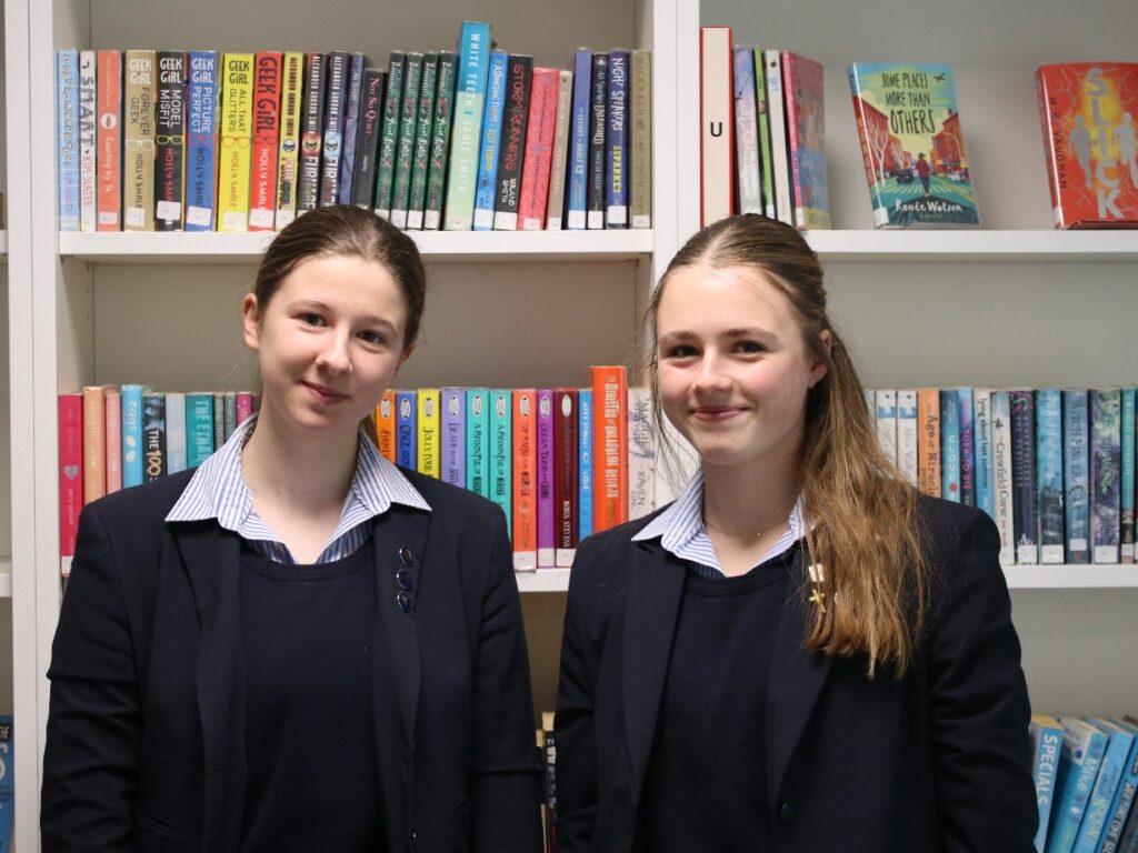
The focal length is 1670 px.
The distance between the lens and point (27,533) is 179.1 cm.
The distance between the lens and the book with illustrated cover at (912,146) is 190.7 cm.
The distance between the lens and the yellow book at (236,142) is 182.8 cm.
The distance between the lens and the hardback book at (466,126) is 183.7 cm.
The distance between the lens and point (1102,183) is 189.8 cm.
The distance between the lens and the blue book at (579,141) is 184.9 cm.
